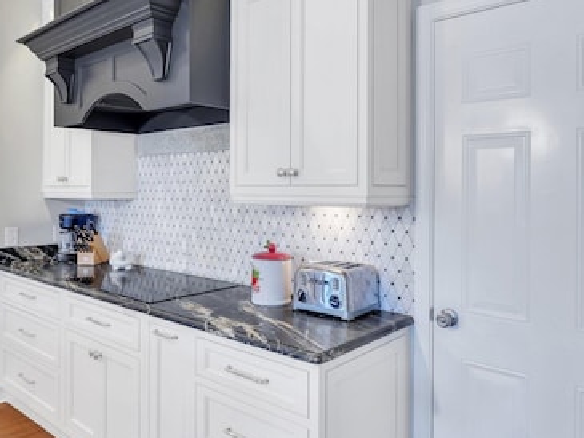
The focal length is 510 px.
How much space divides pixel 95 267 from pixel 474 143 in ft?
7.69

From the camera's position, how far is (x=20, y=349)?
2995 mm

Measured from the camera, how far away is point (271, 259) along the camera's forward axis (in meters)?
2.15

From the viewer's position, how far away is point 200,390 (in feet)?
6.38

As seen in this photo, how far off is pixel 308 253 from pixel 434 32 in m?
1.06

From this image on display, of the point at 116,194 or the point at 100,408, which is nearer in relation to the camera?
the point at 100,408

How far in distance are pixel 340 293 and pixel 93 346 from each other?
1.28m

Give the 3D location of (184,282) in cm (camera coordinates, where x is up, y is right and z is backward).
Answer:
(-33, -56, -267)

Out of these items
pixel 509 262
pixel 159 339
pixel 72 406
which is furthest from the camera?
pixel 72 406

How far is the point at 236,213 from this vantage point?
8.56 feet

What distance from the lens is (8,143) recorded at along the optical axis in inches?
128

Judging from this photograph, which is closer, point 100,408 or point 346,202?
point 346,202

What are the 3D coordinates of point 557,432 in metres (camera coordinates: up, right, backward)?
(-0.67, 0.84, -1.71)

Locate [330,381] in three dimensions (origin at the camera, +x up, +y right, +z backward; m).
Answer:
(-0.50, 0.12, -1.64)

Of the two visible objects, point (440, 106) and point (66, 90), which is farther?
point (66, 90)

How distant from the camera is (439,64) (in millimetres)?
1884

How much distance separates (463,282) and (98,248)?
232 cm

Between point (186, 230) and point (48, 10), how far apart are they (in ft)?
5.99

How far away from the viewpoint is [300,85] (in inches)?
74.5

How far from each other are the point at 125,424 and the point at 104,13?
1.85 meters

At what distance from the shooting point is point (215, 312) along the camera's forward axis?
6.71 ft

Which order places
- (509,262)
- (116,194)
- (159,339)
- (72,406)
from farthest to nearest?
(116,194), (72,406), (159,339), (509,262)

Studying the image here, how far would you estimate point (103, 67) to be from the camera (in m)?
2.55
